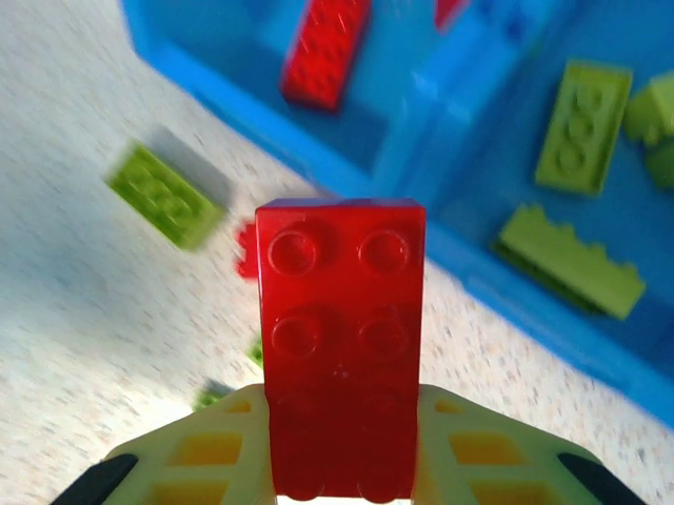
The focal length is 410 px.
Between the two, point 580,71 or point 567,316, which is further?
point 580,71

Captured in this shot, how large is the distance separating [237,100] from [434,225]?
0.352 feet

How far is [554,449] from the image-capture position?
0.207ft

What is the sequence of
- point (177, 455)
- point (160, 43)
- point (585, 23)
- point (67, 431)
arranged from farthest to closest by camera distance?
1. point (67, 431)
2. point (585, 23)
3. point (160, 43)
4. point (177, 455)

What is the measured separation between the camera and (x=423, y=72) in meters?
0.122

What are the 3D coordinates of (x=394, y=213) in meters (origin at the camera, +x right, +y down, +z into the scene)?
(0.010, -0.008, 0.075)

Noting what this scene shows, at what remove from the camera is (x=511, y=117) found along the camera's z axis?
0.223 m

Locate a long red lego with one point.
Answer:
[340, 337]

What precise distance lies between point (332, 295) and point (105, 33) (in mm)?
291

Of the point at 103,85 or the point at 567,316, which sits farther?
the point at 103,85

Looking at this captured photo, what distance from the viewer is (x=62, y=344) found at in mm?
258

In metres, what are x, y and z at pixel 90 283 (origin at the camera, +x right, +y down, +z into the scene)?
(-0.157, 0.017, 0.258)

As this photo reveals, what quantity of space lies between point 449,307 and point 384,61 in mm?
145

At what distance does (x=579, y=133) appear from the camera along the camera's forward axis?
20.9 cm

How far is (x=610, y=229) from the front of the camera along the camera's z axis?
211 millimetres

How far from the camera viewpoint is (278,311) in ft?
0.257

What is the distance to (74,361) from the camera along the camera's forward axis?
25.6cm

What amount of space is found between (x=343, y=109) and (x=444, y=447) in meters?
0.208
